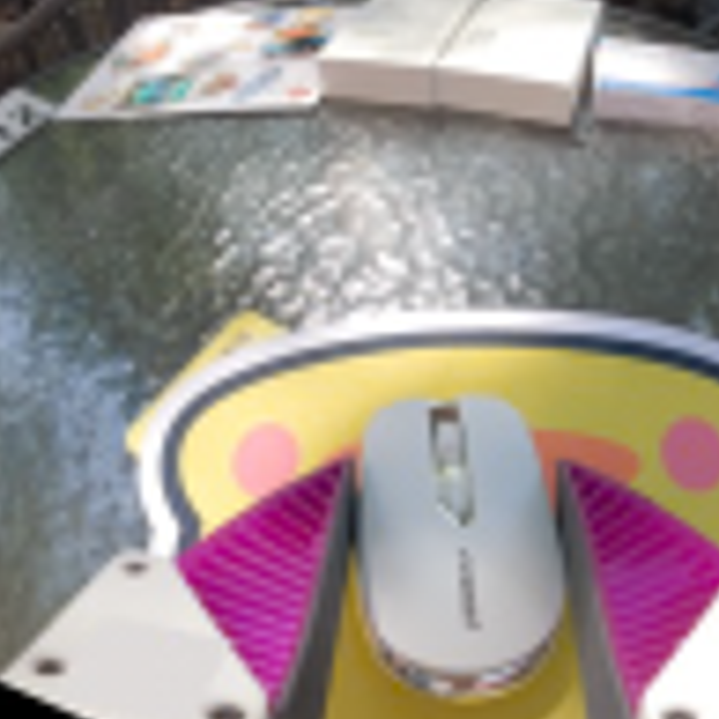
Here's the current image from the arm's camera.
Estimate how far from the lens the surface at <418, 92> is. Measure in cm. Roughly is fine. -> 34 centimetres.
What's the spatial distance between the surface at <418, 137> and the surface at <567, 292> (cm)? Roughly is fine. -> 13 centimetres.
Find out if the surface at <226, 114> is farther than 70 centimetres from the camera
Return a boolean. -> False
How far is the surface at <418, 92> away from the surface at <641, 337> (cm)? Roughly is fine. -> 19 centimetres.
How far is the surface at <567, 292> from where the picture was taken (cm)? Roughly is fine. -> 25 centimetres.
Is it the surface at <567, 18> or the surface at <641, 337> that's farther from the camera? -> The surface at <567, 18>.
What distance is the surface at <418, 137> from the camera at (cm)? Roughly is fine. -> 33 centimetres.
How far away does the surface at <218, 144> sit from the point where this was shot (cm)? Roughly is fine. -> 36 centimetres.
